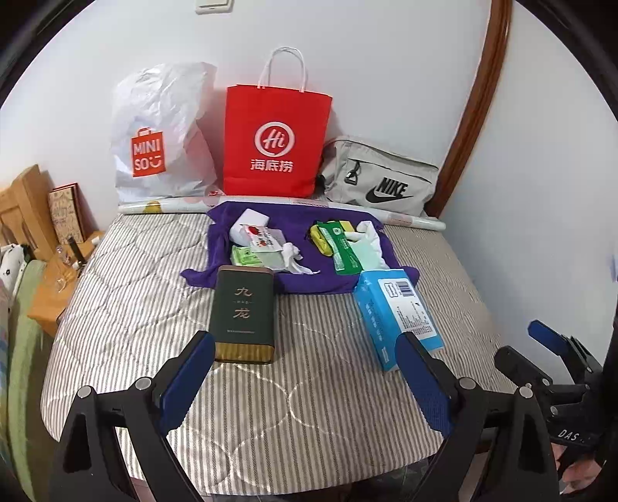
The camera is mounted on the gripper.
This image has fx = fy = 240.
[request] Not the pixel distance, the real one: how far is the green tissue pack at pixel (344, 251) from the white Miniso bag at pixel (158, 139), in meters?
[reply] approx. 0.434 m
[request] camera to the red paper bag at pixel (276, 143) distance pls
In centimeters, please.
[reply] approx. 47.4 cm
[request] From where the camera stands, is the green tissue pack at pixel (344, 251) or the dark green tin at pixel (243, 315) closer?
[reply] the dark green tin
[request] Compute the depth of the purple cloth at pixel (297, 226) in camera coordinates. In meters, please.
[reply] approx. 0.508 m
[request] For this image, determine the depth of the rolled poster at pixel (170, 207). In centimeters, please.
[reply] approx. 45.3 cm
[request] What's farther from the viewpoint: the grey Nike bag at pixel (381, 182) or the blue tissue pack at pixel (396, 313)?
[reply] the grey Nike bag
